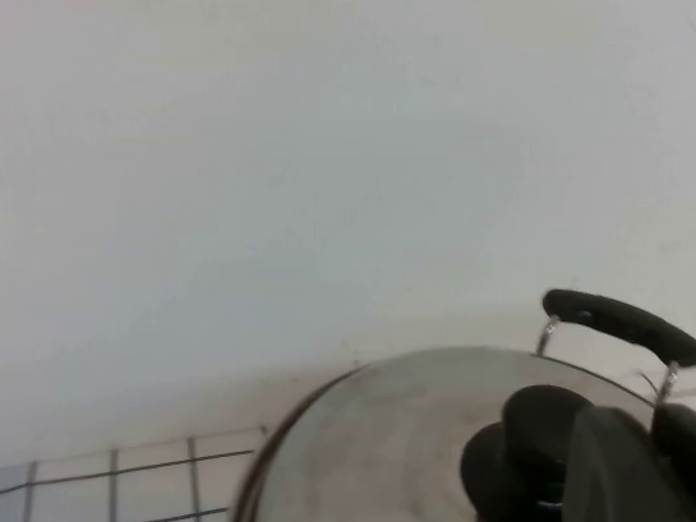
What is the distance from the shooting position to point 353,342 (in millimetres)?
509

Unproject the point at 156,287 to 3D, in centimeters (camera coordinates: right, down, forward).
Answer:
(-11.0, 1.5, 44.3)

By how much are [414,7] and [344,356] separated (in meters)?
0.230

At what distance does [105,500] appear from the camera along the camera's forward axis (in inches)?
20.04

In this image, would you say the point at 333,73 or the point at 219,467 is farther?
the point at 219,467

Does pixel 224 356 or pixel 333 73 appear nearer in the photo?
pixel 333 73

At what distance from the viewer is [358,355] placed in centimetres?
51.7

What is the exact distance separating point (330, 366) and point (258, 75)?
20.9 centimetres

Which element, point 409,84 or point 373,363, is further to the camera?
point 373,363

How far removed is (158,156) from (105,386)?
16.0 cm

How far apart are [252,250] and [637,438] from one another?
36.1cm

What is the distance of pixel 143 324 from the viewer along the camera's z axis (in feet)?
1.495

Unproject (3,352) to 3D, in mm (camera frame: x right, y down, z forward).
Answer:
(-197, 53, 440)

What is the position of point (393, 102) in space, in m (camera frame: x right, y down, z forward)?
(0.025, -0.086, 0.419)

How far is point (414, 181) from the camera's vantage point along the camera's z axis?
450 mm

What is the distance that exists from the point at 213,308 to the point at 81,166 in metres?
0.117

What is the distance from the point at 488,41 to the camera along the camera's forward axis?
1.358 ft

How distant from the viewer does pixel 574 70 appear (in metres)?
0.436

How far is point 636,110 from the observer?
461mm

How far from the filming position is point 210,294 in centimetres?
45.6

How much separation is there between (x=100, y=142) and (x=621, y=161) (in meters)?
0.306
